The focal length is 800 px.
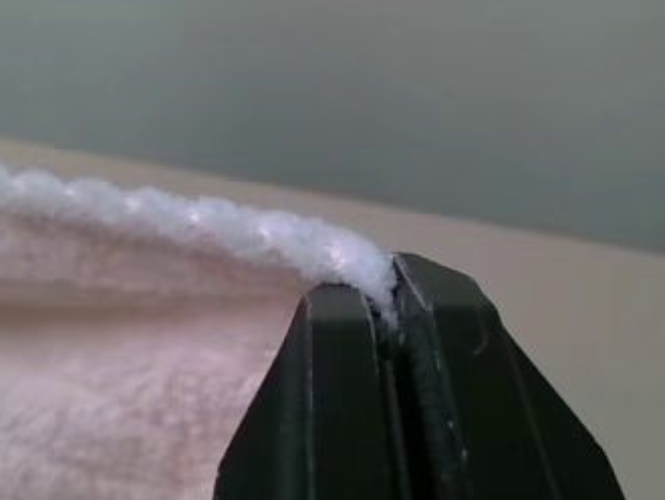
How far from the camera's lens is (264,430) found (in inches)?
2.64

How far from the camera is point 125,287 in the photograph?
0.10m

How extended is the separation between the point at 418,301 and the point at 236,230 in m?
0.02

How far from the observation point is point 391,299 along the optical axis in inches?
3.45

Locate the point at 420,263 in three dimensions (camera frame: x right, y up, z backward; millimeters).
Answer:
(10, -1, -91)

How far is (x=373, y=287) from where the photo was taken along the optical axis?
8.8 centimetres

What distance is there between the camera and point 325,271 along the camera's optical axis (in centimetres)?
8.9

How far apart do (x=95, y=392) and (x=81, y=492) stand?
0.057 ft

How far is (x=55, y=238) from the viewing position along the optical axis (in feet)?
0.31

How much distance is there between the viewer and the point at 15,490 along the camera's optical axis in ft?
0.38

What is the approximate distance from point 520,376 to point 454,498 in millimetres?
15

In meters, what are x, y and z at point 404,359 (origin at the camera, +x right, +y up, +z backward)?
(0.007, -0.011, -0.080)

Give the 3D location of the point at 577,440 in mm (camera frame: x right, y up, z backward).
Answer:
(21, -16, -68)

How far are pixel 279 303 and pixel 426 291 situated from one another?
0.75 inches

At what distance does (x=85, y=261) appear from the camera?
3.79 inches

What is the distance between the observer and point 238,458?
0.215 feet
